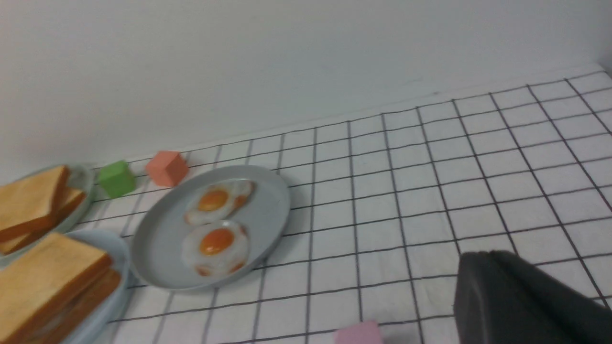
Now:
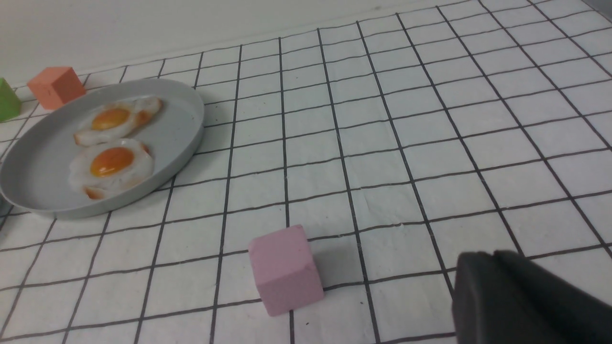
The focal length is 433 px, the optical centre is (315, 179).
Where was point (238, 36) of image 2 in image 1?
[313, 118]
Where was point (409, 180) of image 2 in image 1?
hidden
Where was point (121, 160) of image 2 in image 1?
[224, 240]
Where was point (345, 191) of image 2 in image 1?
[408, 280]
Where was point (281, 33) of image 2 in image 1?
[349, 116]
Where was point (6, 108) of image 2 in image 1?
[125, 184]
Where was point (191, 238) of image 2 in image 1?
[283, 315]
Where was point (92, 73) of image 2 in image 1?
[192, 151]
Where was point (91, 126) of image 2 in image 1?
[198, 207]
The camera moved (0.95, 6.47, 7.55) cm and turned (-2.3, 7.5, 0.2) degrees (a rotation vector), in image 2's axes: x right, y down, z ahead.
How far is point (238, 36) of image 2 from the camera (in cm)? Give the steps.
Match in image 1: (313, 118)
Lens distortion: small
Corrected for the turn = (313, 118) rotated by (2.3, -7.5, -0.2) degrees = (256, 100)
Shift in y = 100 - 36 = 64 px
Pixels from centre = 100 - 179 = -79 px
Depth = (focal length * move down - pixels from centre * move ahead) / shift = (433 * 6.47 - (-79) * 7.55) / 64 = (2801.51 - (-596.45)) / 64 = 3397.96 / 64 = 53.1 cm
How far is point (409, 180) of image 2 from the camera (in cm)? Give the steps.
Match in image 1: hidden, so can't triangulate
Estimated depth: about 31.8 cm
